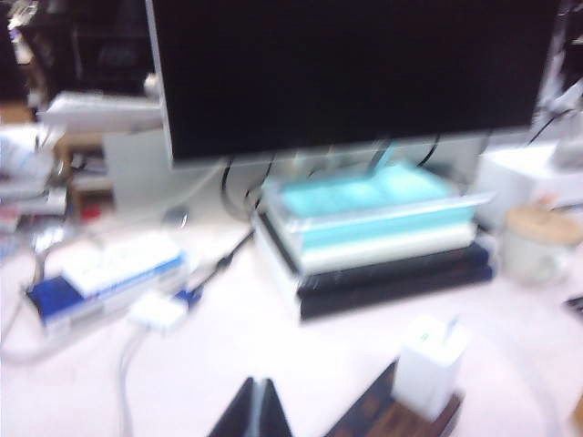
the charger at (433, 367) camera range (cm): 33.5
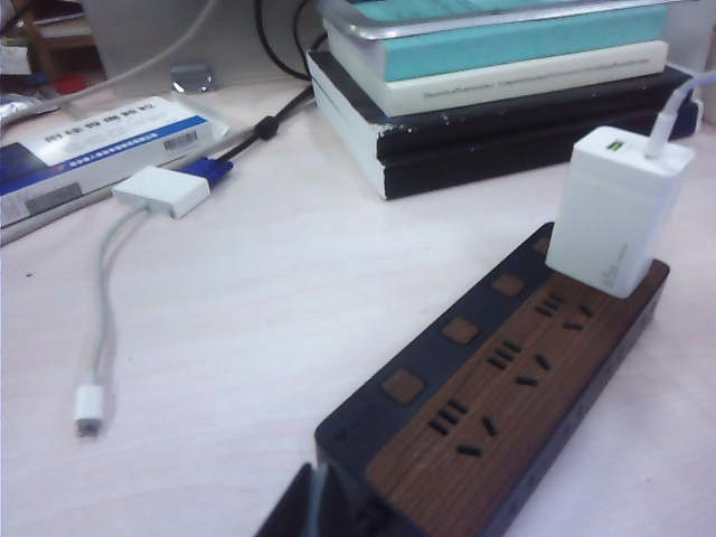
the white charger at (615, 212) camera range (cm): 22.8
